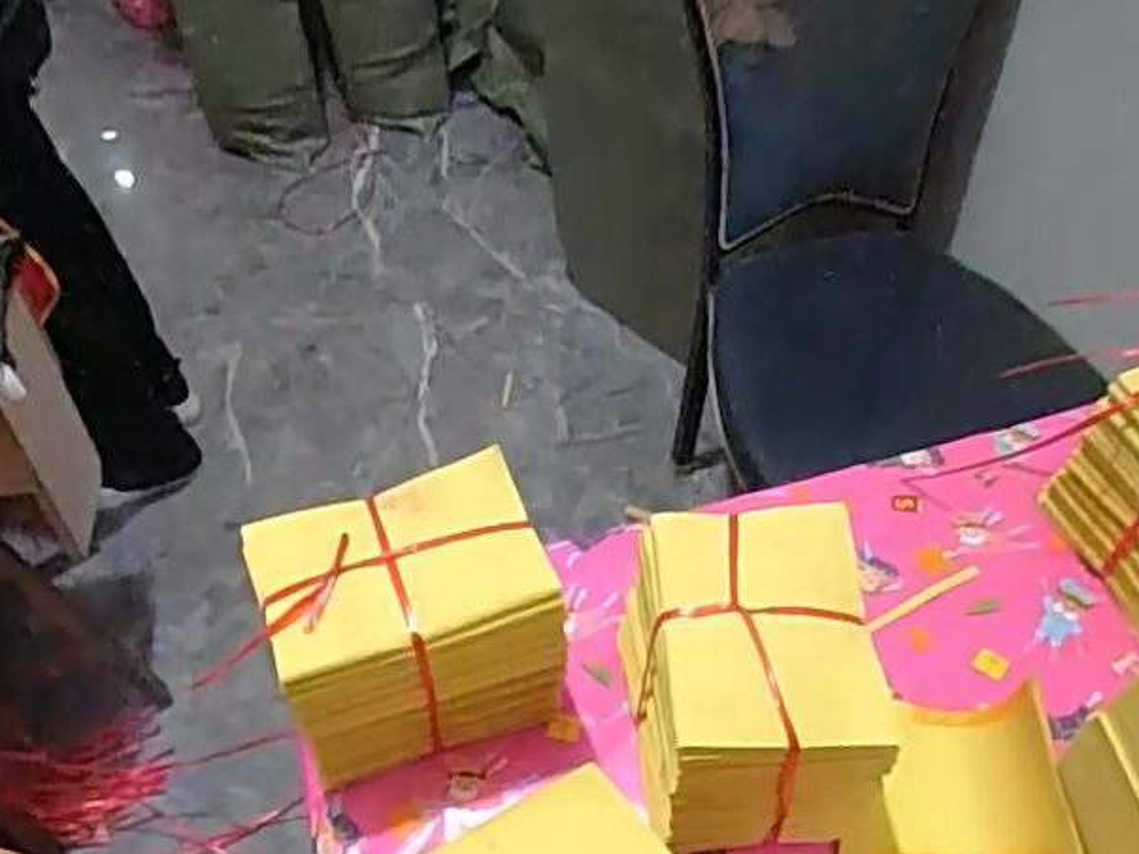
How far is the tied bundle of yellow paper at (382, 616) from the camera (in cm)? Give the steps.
Edges: (272, 661), (556, 573)
Real size ≈ 18.3 cm
Size in pixels = √((556 - 272)² + (661 - 573)²) = 297 px
Focal length ≈ 1070 px
Distance from the camera = focal length × real size / size in pixels = 1070 × 18.3 / 297 = 65.9 cm
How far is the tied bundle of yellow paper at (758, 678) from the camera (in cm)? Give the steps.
Edges: (760, 508), (760, 844)
Real size ≈ 20.1 cm
Size in pixels = 844 - 508 = 336 px
Distance from the camera = focal length × real size / size in pixels = 1070 × 20.1 / 336 = 64.0 cm
